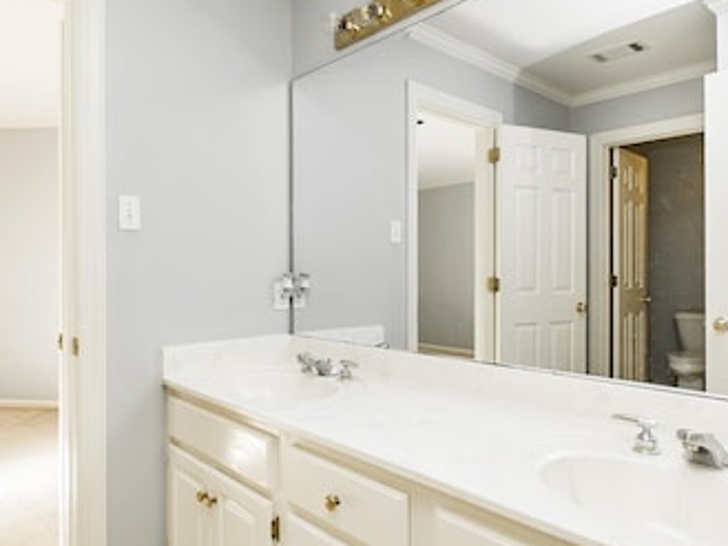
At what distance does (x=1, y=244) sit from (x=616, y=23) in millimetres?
5207

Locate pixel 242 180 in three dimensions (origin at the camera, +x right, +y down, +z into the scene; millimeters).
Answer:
(-491, -369, 2130)

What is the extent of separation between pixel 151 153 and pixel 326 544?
138 cm

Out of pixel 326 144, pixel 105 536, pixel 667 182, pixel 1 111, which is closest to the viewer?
pixel 667 182

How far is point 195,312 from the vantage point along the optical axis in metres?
2.00

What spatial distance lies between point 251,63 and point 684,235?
1.67m

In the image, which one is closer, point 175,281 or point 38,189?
point 175,281

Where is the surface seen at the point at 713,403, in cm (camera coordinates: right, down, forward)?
(73, 27, 120)

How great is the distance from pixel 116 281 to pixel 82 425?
474 mm

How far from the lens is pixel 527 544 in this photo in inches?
35.0

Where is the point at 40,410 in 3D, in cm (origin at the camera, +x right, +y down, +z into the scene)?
(-279, 118, 456)

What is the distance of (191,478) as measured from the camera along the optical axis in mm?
1758

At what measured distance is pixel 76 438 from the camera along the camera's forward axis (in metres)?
1.73

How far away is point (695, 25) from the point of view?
123 cm

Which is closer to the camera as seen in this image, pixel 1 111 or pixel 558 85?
pixel 558 85

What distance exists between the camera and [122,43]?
180 centimetres

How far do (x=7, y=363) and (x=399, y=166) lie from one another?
450cm

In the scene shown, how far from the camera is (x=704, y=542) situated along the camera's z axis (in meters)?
1.02

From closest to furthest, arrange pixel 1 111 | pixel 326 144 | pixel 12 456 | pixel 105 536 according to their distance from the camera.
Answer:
pixel 105 536
pixel 326 144
pixel 12 456
pixel 1 111

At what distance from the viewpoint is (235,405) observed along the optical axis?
4.91 feet

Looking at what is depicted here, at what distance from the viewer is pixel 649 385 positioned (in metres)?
1.31

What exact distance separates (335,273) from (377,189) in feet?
1.23

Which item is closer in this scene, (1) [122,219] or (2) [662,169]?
(2) [662,169]
